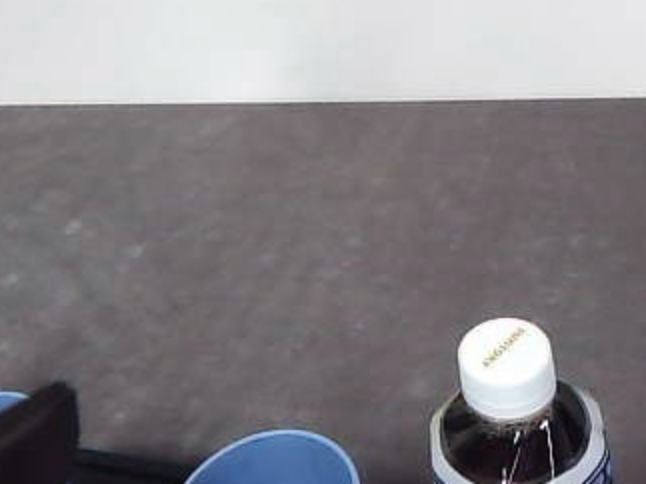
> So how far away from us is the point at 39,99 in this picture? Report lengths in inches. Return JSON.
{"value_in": 37.6}
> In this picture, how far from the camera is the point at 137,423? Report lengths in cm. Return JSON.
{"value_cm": 58.1}
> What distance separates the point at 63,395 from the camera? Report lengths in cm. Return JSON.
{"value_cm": 12.4}
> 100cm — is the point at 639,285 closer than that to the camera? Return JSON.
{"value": true}
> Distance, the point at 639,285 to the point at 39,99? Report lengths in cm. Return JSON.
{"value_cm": 65.2}
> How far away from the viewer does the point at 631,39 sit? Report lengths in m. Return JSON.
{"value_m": 0.716}
